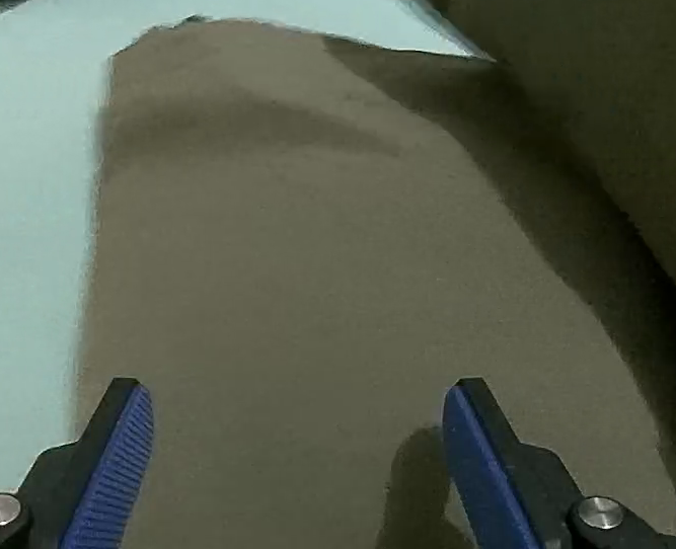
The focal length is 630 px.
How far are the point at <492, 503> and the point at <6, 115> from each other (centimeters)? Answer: 23.6
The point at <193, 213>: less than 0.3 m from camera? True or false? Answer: True
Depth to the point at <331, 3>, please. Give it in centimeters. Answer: 36.5
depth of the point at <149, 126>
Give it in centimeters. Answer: 20.4
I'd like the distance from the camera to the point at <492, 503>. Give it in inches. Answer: 3.6
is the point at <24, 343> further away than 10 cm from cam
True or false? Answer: True
